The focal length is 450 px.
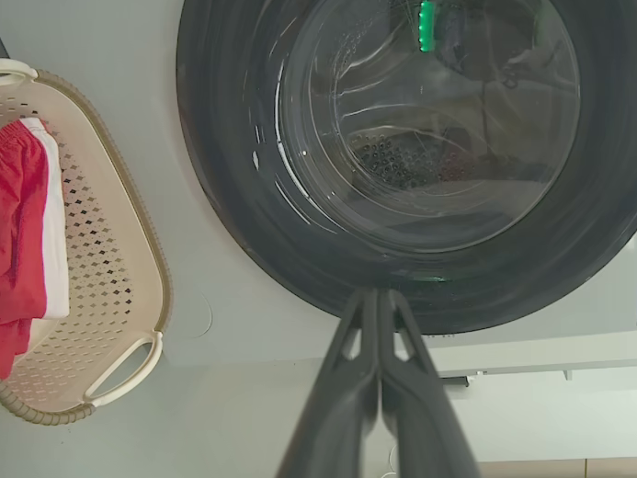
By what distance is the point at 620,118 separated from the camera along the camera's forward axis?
354 millimetres

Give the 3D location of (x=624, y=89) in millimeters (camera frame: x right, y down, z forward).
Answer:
(257, -126, 344)

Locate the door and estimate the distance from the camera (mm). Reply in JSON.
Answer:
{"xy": [222, 130], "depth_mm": 430}

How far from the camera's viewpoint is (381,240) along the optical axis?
1.528ft

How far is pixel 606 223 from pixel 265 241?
0.327m

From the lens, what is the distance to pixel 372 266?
1.510 feet

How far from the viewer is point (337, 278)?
18.33 inches

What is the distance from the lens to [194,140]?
0.442 meters

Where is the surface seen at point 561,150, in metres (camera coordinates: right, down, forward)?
(0.238, -0.087, 0.413)

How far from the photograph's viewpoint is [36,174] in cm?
42.4

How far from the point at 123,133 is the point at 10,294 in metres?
0.199

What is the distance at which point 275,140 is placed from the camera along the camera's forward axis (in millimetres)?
445

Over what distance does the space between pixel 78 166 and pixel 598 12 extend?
50.6 centimetres

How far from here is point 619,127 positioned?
0.357 m

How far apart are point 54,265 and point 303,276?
231 mm
